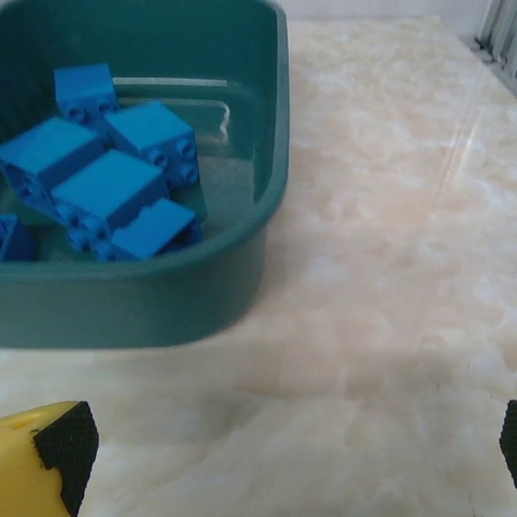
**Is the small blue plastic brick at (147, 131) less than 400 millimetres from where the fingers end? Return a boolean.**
True

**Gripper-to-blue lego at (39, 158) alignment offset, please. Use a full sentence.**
To aim the arm at the blue lego at (39, 158), jog it 123 millimetres left and 31 millimetres up.

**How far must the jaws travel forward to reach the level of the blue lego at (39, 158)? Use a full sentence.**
For the fingertips to be even with the blue lego at (39, 158), the arm must advance 132 millimetres.

